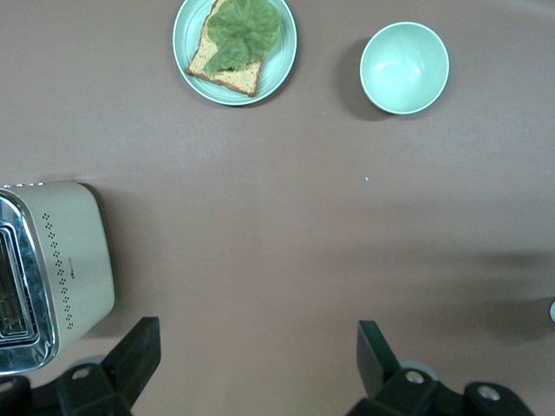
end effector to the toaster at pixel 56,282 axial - 29 centimetres
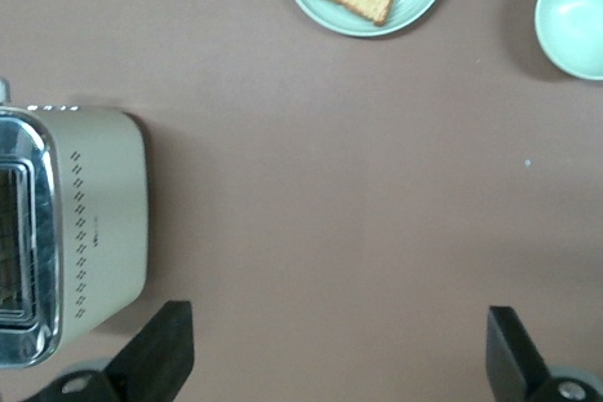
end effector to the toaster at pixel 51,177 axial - 30 centimetres
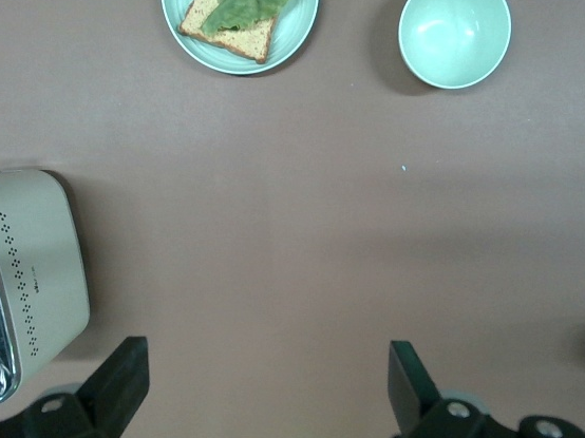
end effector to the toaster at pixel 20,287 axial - 28 centimetres
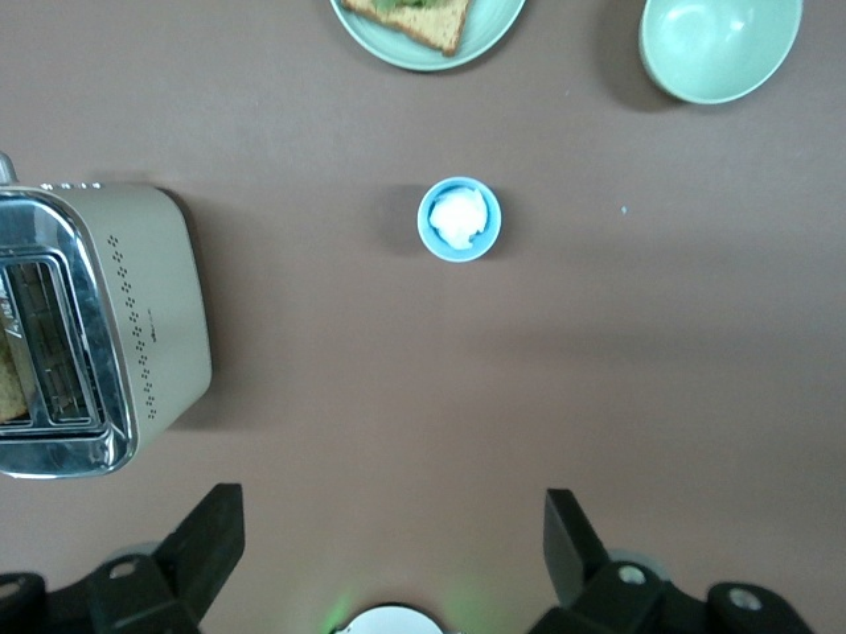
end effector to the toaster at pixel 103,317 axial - 25 centimetres
